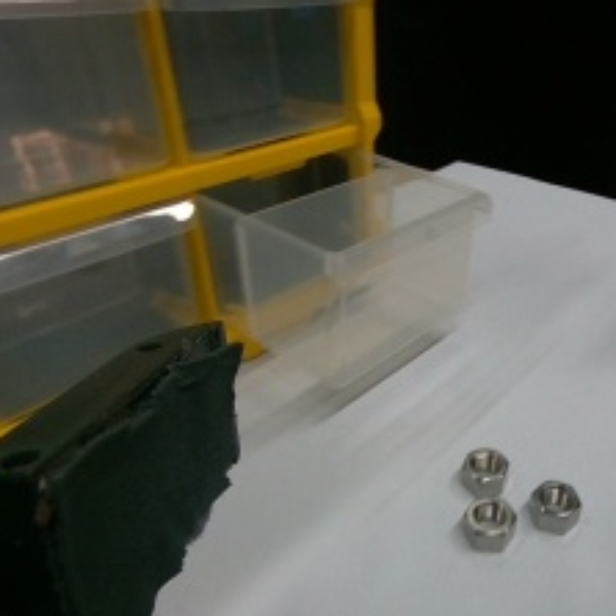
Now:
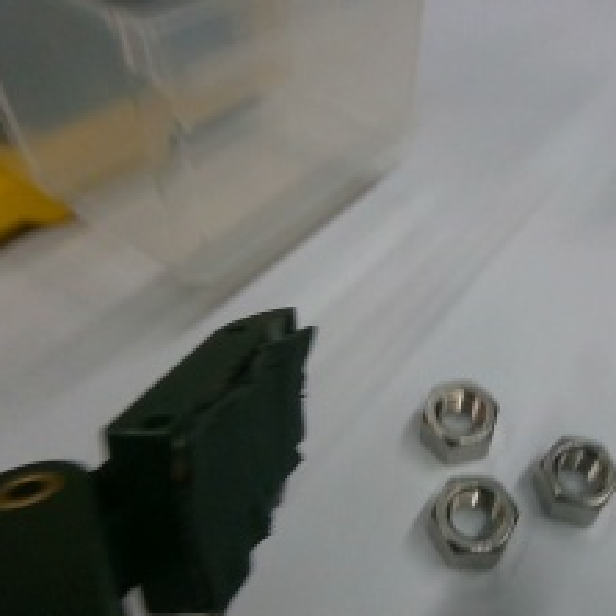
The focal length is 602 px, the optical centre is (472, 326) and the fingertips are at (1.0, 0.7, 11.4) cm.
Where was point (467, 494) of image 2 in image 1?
[485, 507]
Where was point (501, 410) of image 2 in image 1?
[511, 465]
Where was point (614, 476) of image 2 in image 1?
[577, 502]
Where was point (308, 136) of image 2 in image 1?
[399, 309]
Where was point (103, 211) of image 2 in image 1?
[286, 347]
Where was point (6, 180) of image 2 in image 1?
[231, 331]
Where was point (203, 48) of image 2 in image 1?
[358, 265]
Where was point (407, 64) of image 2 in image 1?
[463, 266]
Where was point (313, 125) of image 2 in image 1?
[402, 302]
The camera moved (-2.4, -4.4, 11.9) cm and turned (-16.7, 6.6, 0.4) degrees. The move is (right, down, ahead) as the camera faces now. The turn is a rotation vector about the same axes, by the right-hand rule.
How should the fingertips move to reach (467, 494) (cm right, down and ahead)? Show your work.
Match in image 1: (485, 507)
Lens distortion: small
With the camera's turn undone = (485, 507) rotated by (16.7, -6.6, -0.4) degrees = (417, 327)
Parallax in y = 327 - 494 = -167 px
Pixels from centre = 327 - 326 = 1 px
Depth = (focal length * move down - pixels from centre * move ahead) / parallax = (602 * (-4.4) - 1 * 11.9) / (-167) = (-2648.8 - 11.9) / (-167) = -2660.7 / (-167) = 15.9 cm
Right of the camera = (x - centre x) * depth / focal length = (467 - 472) * 15.9 / 602 = -0.1 cm
Down from the camera = (y - centre y) * depth / focal length = (494 - 326) * 15.9 / 602 = 4.4 cm
Offset = (right, down, depth) - fingertips = (-0.1, 4.4, 15.9) - (1.0, 0.7, 11.4) = (-1.1, 3.7, 4.5) cm
Is that point where the fingertips would close? no
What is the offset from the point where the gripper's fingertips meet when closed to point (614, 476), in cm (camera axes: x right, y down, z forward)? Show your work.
Match in image 1: (577, 502)
Lens distortion: small
With the camera's turn undone = (577, 502) rotated by (16.7, -6.6, -0.4) degrees = (504, 320)
Parallax in y = 320 - 476 = -156 px
Pixels from centre = 320 - 326 = -6 px
Depth = (focal length * move down - pixels from centre * move ahead) / parallax = (602 * (-4.4) - (-6) * 11.9) / (-156) = (-2648.8 - (-71.4)) / (-156) = -2577.4 / (-156) = 16.5 cm
Right of the camera = (x - centre x) * depth / focal length = (614 - 472) * 16.5 / 602 = 3.9 cm
Down from the camera = (y - centre y) * depth / focal length = (476 - 326) * 16.5 / 602 = 4.1 cm
Offset = (right, down, depth) - fingertips = (3.9, 4.1, 16.5) - (1.0, 0.7, 11.4) = (2.9, 3.4, 5.1) cm
Is that point where the fingertips would close? no
